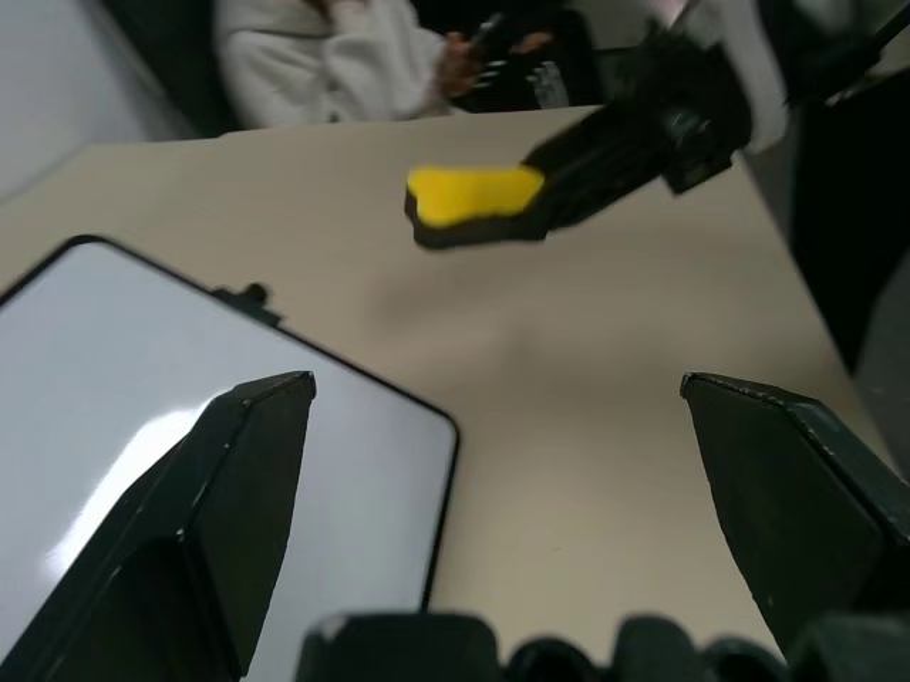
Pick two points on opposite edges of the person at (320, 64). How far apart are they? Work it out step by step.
Real size ≈ 36.3 cm
Edges: (219, 64), (462, 64)
Size in the image = 462 - 219 = 243 px
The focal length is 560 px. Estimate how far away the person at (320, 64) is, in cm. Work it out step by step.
Distance from the camera = focal length * real size / size in the image = 560 * 36.3 / 243 = 83.7 cm
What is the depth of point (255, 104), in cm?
83.3
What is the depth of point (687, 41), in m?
0.204
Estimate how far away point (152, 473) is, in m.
0.065
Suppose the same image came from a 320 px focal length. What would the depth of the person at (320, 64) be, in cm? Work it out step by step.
Distance from the camera = focal length * real size / size in the image = 320 * 36.3 / 243 = 47.8 cm
